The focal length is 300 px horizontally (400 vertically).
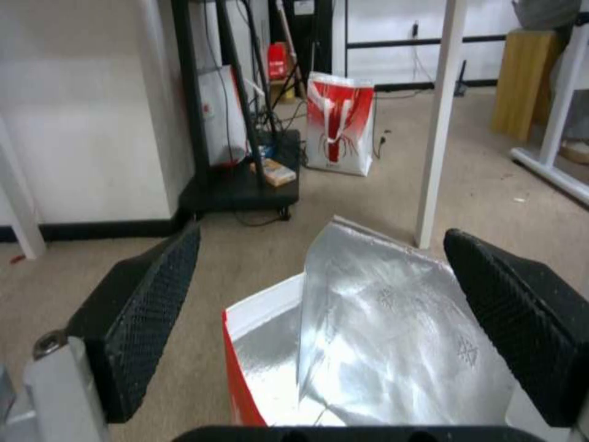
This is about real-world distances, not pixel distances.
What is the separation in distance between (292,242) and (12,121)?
0.865 metres

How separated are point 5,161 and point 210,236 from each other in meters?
0.592

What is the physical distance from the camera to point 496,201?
1.057 meters

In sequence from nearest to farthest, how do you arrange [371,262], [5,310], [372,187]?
1. [371,262]
2. [5,310]
3. [372,187]

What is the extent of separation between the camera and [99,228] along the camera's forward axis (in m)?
0.976

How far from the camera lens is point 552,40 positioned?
1.396 m

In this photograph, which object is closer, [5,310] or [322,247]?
[322,247]

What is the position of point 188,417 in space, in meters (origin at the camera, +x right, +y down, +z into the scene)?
(-0.189, 0.259, 0.526)

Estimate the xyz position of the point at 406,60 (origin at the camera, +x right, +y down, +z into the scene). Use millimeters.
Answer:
(1011, -1110, 2659)

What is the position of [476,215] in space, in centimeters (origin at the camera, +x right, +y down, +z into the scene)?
(61.2, -2.2, 99.0)

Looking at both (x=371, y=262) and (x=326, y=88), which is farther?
(x=326, y=88)

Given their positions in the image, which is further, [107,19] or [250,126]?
[250,126]

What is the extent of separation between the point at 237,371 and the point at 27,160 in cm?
103.1

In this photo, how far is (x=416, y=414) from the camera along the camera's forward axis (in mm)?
366

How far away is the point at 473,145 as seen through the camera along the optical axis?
1530mm

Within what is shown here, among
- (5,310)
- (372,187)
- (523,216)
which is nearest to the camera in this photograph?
(5,310)

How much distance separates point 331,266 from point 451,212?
811 mm

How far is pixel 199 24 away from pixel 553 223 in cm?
126.2

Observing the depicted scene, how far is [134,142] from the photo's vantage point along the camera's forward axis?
2.881ft

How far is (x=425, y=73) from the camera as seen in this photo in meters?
2.697

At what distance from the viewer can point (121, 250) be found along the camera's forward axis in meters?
0.934

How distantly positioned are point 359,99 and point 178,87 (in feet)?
2.245

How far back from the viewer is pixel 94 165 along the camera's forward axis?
0.905 m
